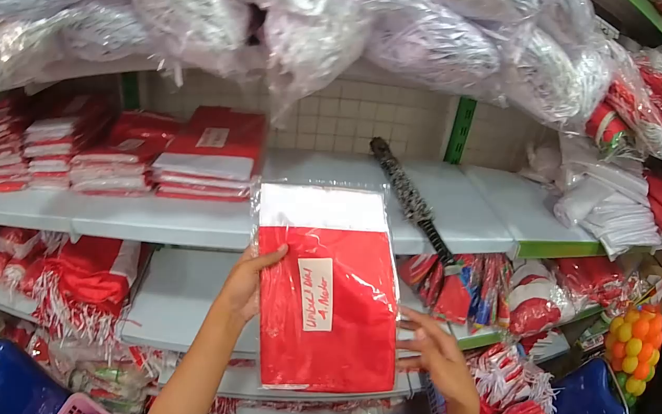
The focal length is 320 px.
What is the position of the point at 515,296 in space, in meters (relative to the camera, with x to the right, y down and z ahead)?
(0.550, 0.265, 0.815)

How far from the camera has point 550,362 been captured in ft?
3.512

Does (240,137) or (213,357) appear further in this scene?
(240,137)

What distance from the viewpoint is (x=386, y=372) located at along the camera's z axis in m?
0.394

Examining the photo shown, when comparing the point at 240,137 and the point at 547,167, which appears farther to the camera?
the point at 547,167

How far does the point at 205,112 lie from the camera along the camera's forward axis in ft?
2.419

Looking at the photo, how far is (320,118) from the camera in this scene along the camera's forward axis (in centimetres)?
80.0

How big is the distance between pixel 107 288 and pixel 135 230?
288 mm

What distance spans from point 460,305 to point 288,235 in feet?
1.910

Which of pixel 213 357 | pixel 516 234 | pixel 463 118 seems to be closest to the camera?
pixel 213 357

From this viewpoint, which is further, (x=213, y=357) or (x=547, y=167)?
(x=547, y=167)

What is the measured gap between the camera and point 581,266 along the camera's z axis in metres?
0.838

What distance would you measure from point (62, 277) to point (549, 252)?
117.3cm

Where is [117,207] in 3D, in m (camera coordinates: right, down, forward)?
(-0.394, 0.002, 0.503)

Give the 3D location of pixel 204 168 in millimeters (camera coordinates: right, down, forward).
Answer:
(-218, -67, 525)

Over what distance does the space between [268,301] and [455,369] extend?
253 millimetres

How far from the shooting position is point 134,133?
619 mm

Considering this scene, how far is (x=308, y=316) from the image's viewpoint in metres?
0.409

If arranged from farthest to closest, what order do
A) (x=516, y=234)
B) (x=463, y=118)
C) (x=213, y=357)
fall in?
(x=463, y=118) > (x=516, y=234) > (x=213, y=357)

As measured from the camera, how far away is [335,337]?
40.5cm

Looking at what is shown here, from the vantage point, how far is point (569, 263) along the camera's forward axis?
84.2cm

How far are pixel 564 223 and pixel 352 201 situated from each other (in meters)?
0.617

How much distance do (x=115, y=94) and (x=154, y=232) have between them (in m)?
0.441
